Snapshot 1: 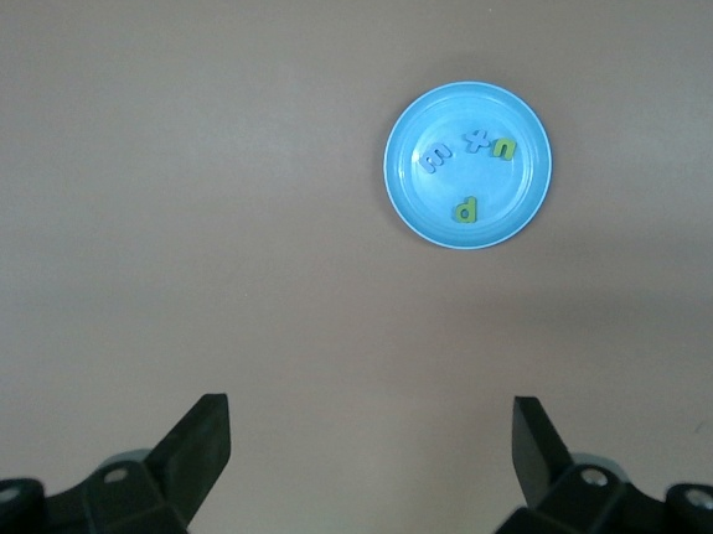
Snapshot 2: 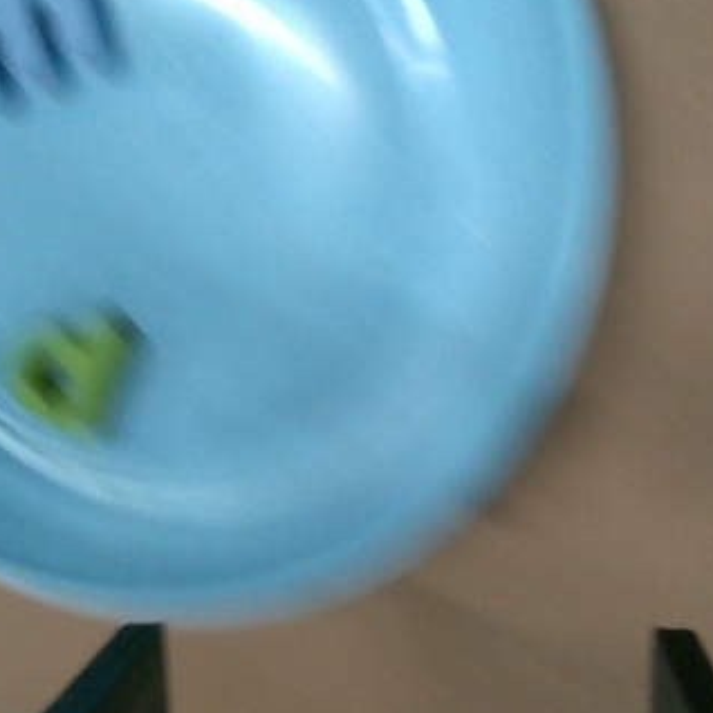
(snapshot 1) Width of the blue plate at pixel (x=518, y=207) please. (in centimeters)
20.0cm
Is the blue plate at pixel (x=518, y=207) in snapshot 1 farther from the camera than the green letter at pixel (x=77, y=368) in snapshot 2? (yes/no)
Yes
